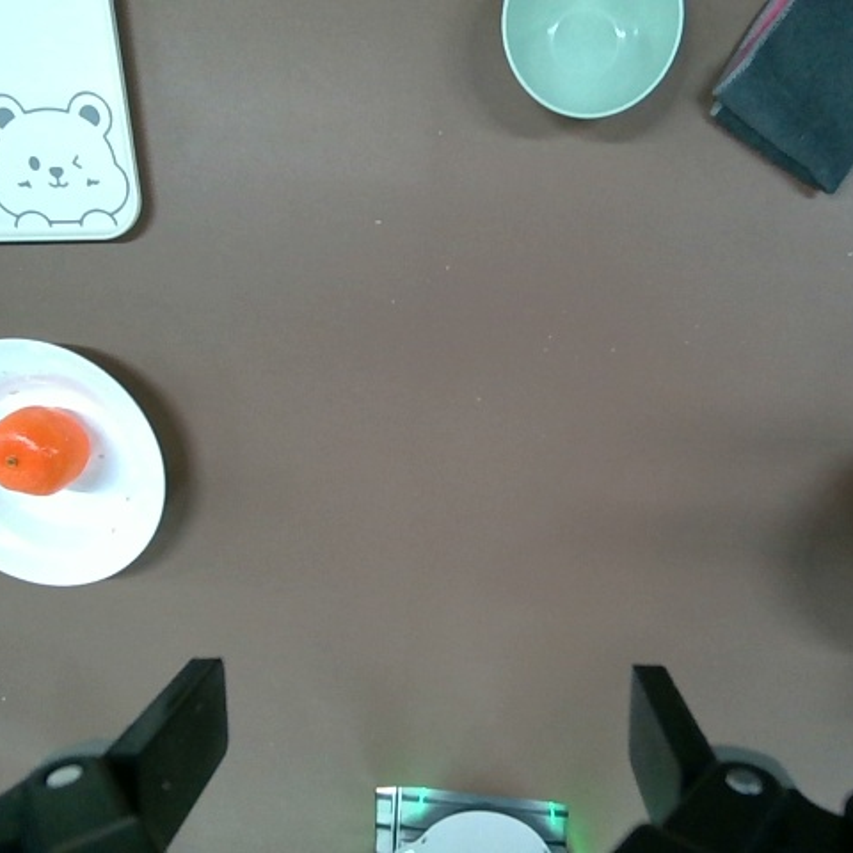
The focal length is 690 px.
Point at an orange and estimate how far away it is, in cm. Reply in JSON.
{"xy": [34, 448], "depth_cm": 55.7}
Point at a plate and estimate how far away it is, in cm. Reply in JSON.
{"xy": [100, 525], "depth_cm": 62.8}
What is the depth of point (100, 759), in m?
0.114
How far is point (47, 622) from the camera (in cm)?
67.4
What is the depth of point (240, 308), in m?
0.576
